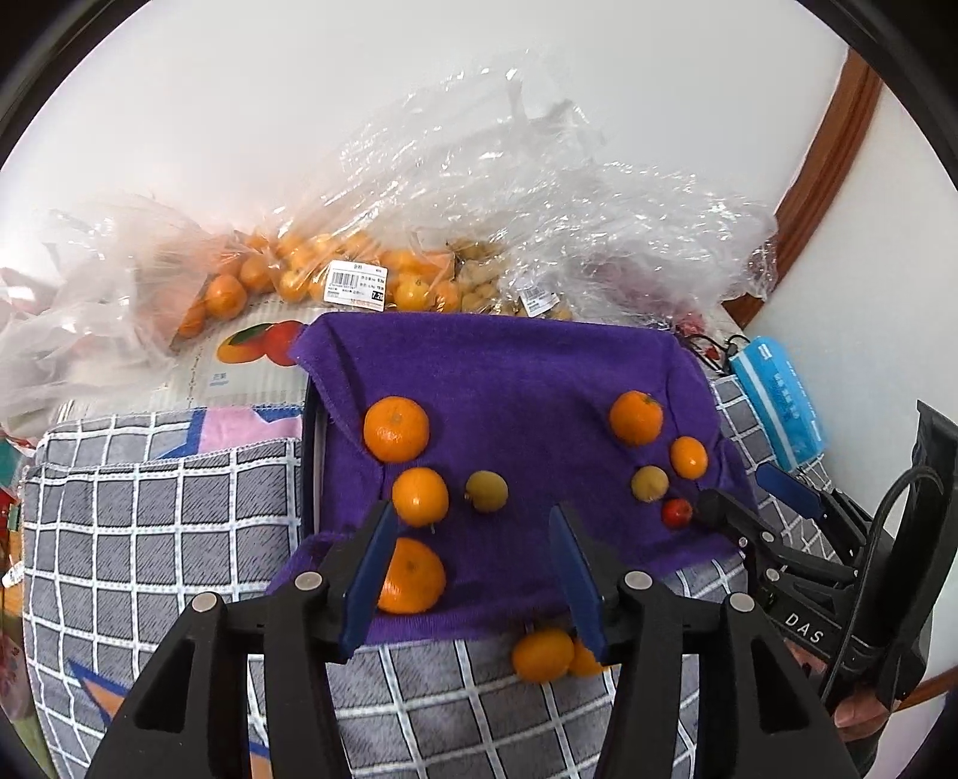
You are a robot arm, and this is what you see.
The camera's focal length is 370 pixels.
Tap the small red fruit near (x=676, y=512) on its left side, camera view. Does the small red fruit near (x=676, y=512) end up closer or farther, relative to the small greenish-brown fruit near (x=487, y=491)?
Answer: Farther
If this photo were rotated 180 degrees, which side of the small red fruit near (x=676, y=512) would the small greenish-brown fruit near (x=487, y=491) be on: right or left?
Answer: Right
